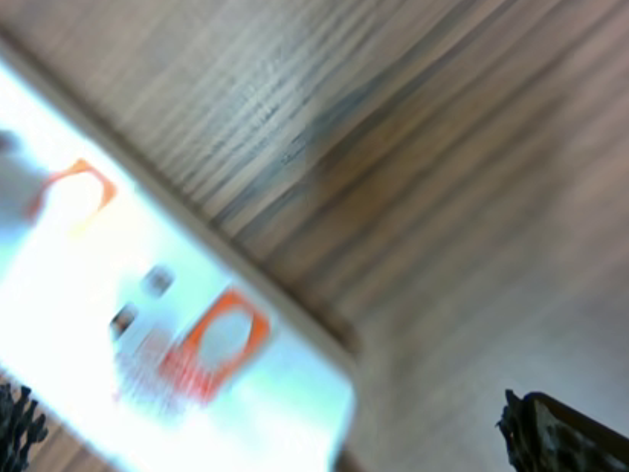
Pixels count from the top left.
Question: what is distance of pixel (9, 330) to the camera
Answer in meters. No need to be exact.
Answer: 0.13 meters

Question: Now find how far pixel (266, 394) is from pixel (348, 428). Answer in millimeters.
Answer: 42 millimeters

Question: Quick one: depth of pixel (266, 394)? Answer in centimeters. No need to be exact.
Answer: 14 centimeters

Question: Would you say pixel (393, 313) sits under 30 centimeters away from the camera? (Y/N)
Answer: Y

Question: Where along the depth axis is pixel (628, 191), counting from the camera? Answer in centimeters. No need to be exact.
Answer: 14 centimeters

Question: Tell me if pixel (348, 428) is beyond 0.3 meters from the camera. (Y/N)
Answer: N

